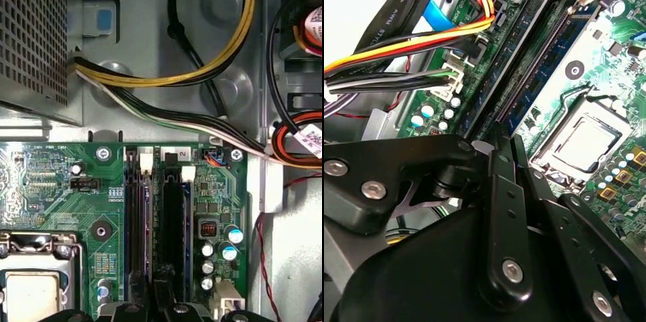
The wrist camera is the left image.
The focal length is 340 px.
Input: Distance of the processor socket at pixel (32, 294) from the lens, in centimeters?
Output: 18.1 cm
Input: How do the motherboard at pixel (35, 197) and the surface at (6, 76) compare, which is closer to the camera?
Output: the surface at (6, 76)
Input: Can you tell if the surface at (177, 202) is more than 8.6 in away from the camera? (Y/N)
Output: N
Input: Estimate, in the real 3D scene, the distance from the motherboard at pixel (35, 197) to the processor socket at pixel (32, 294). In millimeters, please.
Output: 53 mm
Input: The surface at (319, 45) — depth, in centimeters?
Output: 13.4 cm
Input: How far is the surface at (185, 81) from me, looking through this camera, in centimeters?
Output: 15.9 cm
